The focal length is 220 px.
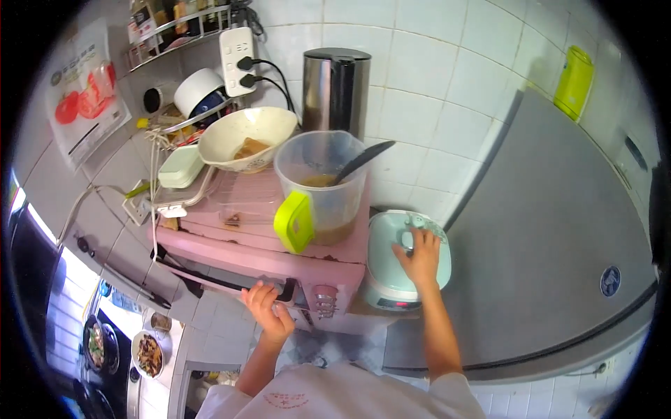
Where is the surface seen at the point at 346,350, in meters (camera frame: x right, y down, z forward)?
(0.046, 0.868, 1.188)

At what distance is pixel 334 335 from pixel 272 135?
1.250m

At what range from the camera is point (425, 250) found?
45.9cm

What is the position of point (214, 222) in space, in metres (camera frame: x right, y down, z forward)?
(-0.254, 0.014, 0.389)

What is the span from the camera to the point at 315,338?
47.57 inches

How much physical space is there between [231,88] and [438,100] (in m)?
0.495

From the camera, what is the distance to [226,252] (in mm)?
370

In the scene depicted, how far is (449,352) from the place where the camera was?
0.335 meters

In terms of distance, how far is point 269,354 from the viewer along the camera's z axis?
13.53 inches

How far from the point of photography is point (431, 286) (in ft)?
1.372

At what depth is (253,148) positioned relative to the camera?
0.403m

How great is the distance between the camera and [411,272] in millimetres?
442

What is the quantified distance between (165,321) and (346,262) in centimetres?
73.3

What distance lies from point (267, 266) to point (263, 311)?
83 millimetres

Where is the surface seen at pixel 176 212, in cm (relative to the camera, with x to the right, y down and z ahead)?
(-30.1, -0.6, 31.5)

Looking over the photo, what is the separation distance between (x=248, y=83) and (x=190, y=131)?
7.51 inches

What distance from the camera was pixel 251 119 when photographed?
401 millimetres

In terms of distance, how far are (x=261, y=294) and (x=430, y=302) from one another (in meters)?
0.334
